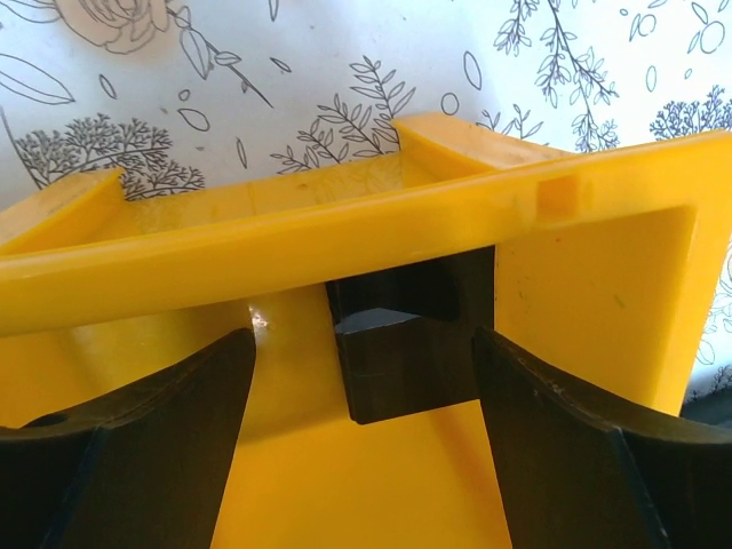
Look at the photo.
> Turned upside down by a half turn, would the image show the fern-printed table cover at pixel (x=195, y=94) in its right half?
Yes
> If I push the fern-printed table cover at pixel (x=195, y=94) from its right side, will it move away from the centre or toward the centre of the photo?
Away from the centre
